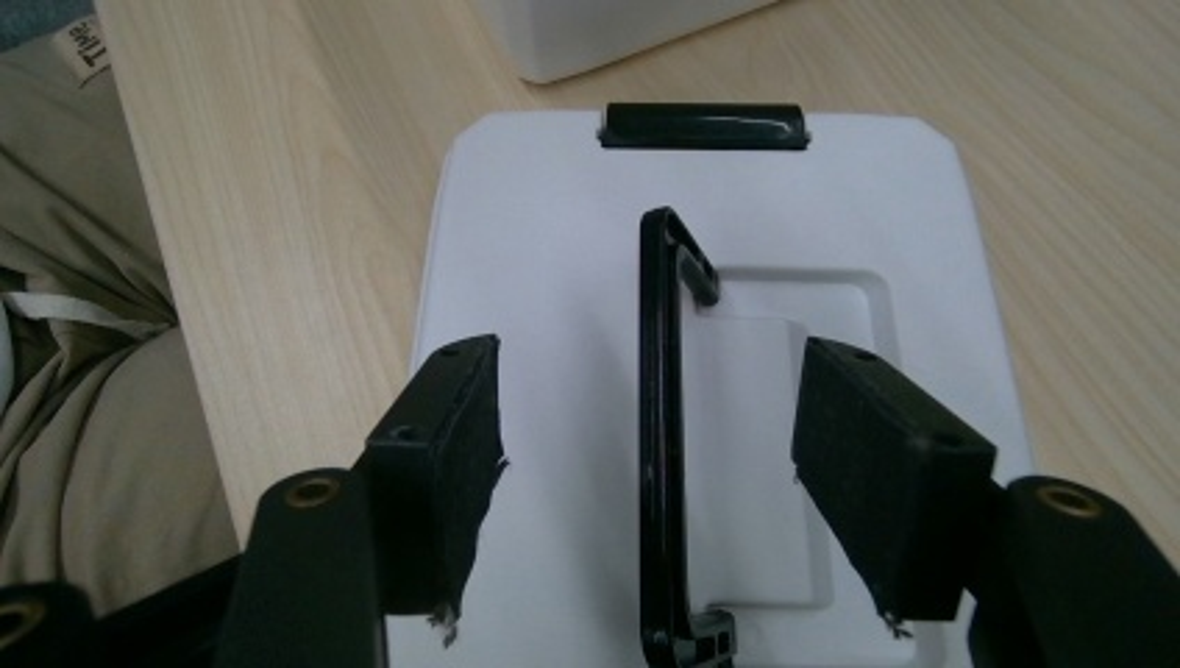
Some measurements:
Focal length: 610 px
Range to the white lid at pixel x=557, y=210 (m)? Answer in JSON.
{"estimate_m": 0.207}
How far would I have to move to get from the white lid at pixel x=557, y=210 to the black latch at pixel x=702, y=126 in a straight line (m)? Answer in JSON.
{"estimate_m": 0.060}
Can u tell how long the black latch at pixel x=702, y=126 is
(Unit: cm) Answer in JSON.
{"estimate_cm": 7.2}
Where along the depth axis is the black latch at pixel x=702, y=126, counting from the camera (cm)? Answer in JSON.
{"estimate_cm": 21.4}
